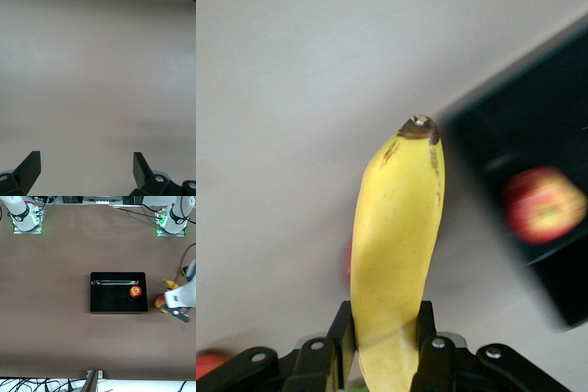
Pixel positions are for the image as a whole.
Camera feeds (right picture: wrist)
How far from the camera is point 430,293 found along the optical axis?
395 millimetres

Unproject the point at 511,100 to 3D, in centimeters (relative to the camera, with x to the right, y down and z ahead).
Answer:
(12.1, -9.7, 31.7)

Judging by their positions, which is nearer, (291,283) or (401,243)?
(401,243)

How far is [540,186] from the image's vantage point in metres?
0.296

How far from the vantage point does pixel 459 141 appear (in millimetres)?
331

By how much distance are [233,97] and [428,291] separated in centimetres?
30.5

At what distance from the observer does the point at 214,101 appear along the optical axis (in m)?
0.315

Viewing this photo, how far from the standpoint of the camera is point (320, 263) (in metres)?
0.377

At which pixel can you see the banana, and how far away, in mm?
(396, 237), 115 mm

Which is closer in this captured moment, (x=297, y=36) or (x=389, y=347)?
(x=389, y=347)

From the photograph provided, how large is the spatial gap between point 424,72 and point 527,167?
0.152 meters

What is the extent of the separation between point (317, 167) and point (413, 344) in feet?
0.776

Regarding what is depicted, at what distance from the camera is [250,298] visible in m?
0.391

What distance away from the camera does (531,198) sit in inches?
11.73

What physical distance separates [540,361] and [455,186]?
0.987 feet

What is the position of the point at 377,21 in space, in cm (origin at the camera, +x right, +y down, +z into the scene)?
(-1.3, -16.1, 29.3)

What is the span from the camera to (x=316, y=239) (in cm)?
36.6
